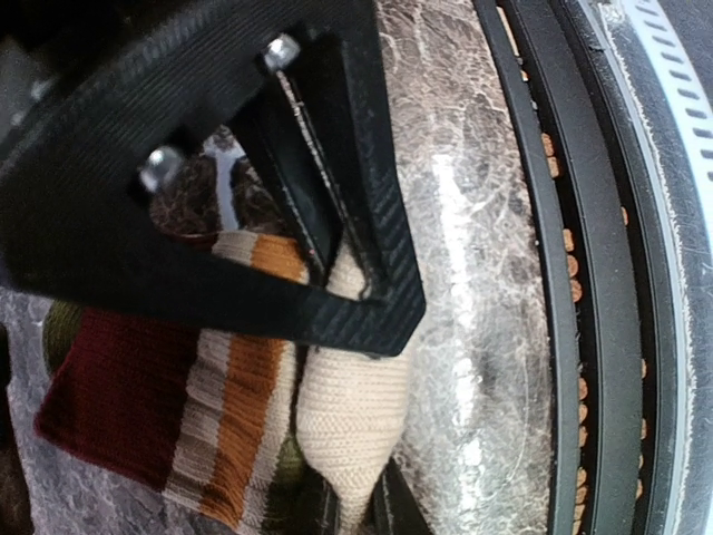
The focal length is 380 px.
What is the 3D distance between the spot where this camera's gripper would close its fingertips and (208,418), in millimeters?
41

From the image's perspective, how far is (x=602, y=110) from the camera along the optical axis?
12.3 centimetres

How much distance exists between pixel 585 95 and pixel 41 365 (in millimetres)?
235

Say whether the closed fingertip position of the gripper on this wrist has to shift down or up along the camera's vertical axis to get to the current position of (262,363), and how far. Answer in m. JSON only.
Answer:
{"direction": "up", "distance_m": 0.028}

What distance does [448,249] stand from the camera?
113 mm

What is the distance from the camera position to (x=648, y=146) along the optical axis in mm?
116

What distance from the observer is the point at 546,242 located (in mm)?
113

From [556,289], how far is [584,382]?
0.036m

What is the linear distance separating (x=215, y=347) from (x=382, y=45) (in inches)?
4.66

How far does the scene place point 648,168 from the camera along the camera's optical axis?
116 mm

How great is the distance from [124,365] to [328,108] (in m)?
0.087

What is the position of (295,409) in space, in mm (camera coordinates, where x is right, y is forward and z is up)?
(-12, 85, -33)

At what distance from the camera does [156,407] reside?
9.2 centimetres

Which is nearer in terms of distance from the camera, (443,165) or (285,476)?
(285,476)

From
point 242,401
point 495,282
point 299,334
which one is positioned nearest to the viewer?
point 299,334

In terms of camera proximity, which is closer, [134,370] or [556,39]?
[134,370]

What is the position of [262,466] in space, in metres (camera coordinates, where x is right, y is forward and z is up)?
(-0.021, 0.084, -0.048)

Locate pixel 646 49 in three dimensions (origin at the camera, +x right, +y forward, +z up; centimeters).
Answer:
(14.4, 12.4, 10.6)

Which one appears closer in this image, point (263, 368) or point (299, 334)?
point (299, 334)

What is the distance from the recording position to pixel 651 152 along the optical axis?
0.115m

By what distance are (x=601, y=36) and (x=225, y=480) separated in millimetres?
222

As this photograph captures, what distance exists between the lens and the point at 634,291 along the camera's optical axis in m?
0.109

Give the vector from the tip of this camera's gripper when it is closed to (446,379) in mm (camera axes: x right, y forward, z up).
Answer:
(27, 17, 19)

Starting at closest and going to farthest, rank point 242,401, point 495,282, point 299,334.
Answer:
point 299,334 → point 242,401 → point 495,282

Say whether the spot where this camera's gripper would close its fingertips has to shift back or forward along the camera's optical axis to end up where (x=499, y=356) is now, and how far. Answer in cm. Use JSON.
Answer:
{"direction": "forward", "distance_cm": 1.7}

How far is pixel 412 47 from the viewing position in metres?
0.125

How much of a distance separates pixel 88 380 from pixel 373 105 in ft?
0.339
